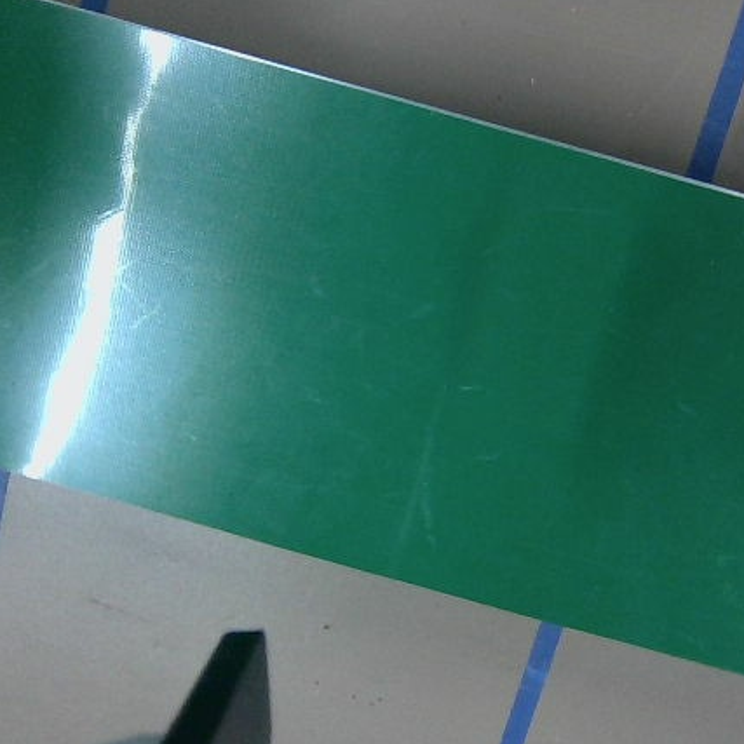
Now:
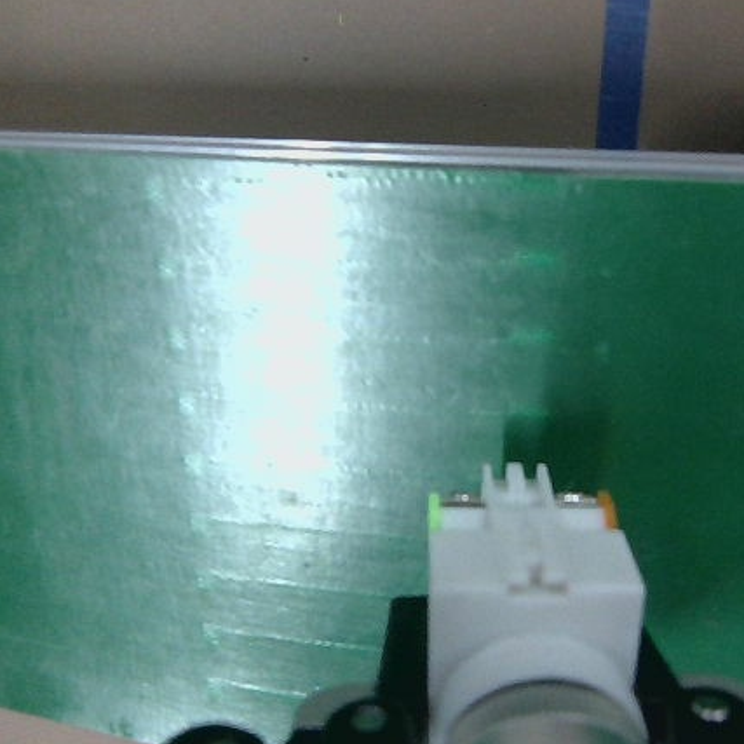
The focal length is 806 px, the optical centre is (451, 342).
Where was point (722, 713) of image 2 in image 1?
on the gripper
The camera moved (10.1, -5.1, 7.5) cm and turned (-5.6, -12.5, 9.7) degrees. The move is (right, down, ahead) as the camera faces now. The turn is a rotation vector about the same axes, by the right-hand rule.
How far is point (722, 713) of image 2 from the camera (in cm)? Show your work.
In image 1: it moves with the camera, so can't triangulate
Estimated depth ≈ 11.1 cm
